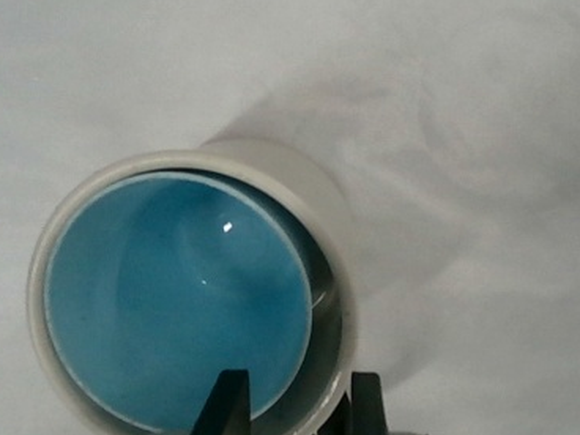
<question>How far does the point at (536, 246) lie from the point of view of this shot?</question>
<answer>9.4 in</answer>
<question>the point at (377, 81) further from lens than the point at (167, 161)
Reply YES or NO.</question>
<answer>YES</answer>
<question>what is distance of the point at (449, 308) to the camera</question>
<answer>9.7 in</answer>
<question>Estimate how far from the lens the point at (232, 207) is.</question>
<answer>9.0 in</answer>
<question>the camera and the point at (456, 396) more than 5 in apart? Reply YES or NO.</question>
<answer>YES</answer>
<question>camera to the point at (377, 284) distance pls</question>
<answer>9.8 in</answer>
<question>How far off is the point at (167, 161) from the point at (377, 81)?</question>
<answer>4.0 in</answer>
